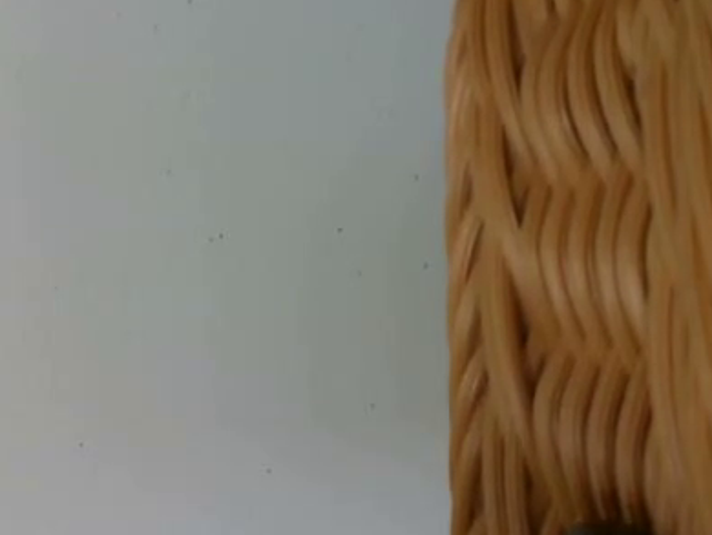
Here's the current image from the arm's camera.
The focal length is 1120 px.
Q1. What depth would a depth sensor at the camera report for the spot at pixel x=106, y=455? A rough figure will do.
A1. 26 cm

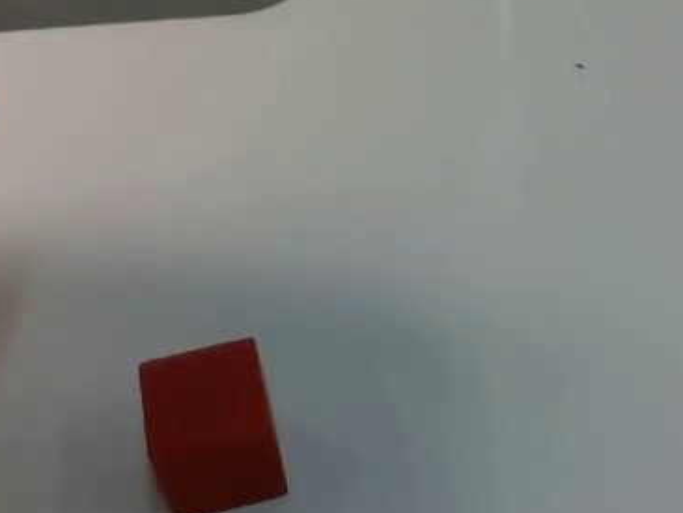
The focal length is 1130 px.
Q2. What depth would a depth sensor at the camera report for the spot at pixel x=614, y=263? A rough figure will do.
A2. 56 cm

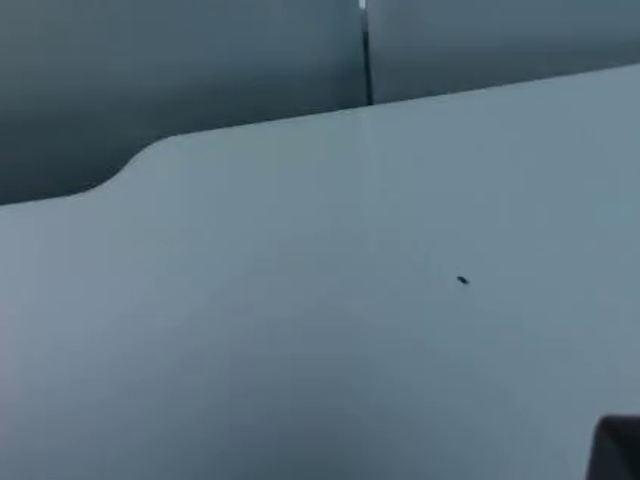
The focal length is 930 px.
Q3. What depth would a depth sensor at the camera report for the spot at pixel x=216, y=288? A rough figure will do.
A3. 51 cm

